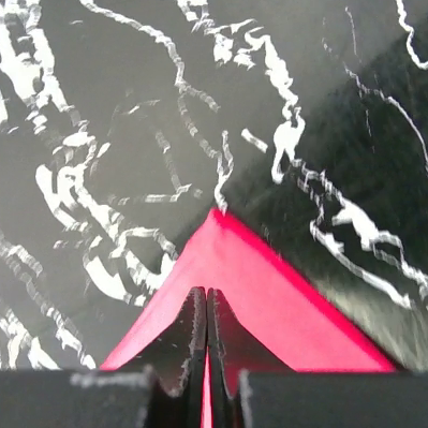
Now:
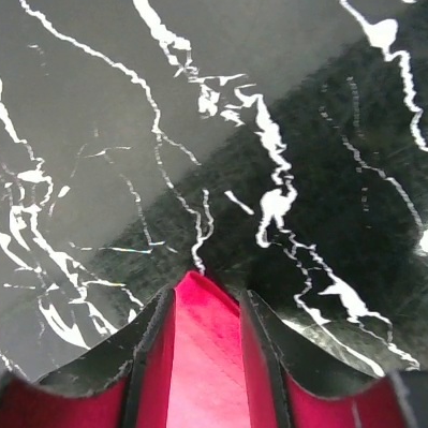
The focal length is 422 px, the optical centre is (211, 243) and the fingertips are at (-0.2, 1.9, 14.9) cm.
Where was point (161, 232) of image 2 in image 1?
[188, 175]
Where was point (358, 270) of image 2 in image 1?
[367, 192]
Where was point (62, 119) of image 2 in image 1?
[101, 83]
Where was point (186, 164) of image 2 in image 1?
[207, 109]
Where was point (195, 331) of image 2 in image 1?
[222, 269]
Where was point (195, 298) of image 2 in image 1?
[219, 234]
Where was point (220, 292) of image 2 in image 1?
[242, 227]
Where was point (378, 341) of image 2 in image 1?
[390, 263]
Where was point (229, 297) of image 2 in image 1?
[250, 231]
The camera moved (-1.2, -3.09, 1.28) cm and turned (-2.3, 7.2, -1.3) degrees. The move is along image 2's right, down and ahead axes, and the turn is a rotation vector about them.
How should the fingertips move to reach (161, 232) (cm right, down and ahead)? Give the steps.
Match in image 1: (188, 175)
Lens distortion: small
Without the rotation = (188, 175) rotated by (2.3, -7.2, 1.3) degrees = (136, 155)
Disparity in y = 155 - 232 = -77 px
Pixels from centre = 155 - 243 = -88 px
Depth = (focal length · move down - pixels from centre · move ahead) / disparity = (422 · (-3.09) - (-88) · 1.28) / (-77) = (-1303.98 - (-112.64)) / (-77) = -1191.34 / (-77) = 15.5 cm
Right of the camera = (x - centre x) · depth / focal length = (161 - 211) · 15.5 / 422 = -1.8 cm
Down from the camera = (y - centre y) · depth / focal length = (232 - 243) · 15.5 / 422 = -0.4 cm
Offset = (right, down, depth) - fingertips = (-1.8, -0.4, 15.5) - (-0.2, 1.9, 14.9) = (-1.6, -2.3, 0.6) cm
Is that point where the fingertips would close? no
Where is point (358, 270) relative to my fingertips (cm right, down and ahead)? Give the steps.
Match in image 1: (367, 192)
Lens distortion: small
Without the rotation = (367, 192) rotated by (2.3, -7.2, 1.3) degrees = (311, 180)
Disparity in y = 180 - 270 = -90 px
Pixels from centre = 180 - 243 = -63 px
Depth = (focal length · move down - pixels from centre · move ahead) / disparity = (422 · (-3.09) - (-63) · 1.28) / (-90) = (-1303.98 - (-80.64)) / (-90) = -1223.34 / (-90) = 13.6 cm
Right of the camera = (x - centre x) · depth / focal length = (358 - 211) · 13.6 / 422 = 4.7 cm
Down from the camera = (y - centre y) · depth / focal length = (270 - 243) · 13.6 / 422 = 0.9 cm
Offset = (right, down, depth) - fingertips = (4.7, 0.9, 13.6) - (-0.2, 1.9, 14.9) = (4.9, -1.0, -1.3) cm
Is that point where the fingertips would close? maybe
